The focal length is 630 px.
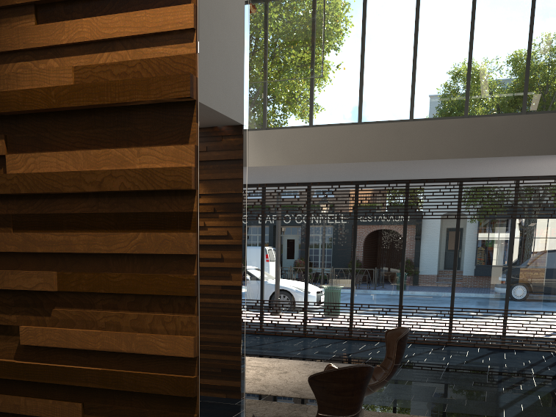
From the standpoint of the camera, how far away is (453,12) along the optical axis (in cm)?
1141

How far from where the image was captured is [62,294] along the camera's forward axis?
156 centimetres

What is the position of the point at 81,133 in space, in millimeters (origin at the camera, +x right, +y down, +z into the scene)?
(-460, -170, 1560)

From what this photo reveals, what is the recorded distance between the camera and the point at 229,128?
1.65m

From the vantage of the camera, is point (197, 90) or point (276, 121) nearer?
point (197, 90)

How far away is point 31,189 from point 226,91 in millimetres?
525

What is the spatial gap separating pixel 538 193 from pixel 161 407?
403 inches

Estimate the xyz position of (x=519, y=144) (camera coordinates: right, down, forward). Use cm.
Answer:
(307, -75, 869)

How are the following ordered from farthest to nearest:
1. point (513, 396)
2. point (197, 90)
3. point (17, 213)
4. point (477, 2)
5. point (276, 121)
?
point (276, 121) > point (477, 2) > point (513, 396) > point (17, 213) > point (197, 90)

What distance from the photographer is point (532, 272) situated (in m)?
10.6

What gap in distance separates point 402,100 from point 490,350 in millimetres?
4447

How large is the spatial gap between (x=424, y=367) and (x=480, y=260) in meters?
2.88

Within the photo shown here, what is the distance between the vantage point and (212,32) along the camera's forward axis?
1.56 meters

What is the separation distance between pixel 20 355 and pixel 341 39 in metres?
11.0

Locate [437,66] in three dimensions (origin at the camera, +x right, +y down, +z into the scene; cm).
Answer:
(258, -221, 1141)

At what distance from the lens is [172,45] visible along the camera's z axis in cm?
150

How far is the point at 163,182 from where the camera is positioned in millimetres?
1458

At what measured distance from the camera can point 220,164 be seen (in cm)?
159

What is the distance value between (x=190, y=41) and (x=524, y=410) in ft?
19.7

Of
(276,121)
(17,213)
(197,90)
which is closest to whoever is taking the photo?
(197,90)

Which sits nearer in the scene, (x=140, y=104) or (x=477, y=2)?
(x=140, y=104)

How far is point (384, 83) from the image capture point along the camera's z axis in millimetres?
11664
